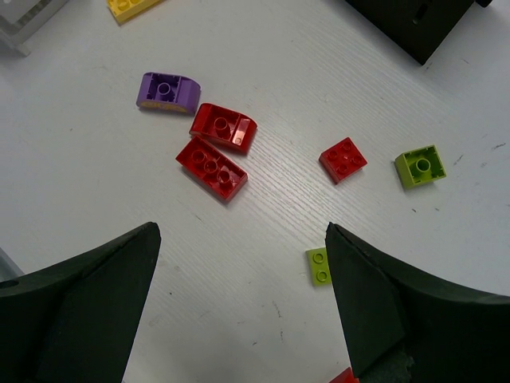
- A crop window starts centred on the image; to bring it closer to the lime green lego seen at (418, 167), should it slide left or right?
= right
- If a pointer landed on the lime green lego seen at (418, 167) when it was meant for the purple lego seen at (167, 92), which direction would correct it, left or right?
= left
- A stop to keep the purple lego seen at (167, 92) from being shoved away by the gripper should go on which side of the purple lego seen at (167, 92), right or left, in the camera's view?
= left
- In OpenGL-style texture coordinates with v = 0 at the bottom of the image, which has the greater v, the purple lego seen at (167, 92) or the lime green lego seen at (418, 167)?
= the purple lego
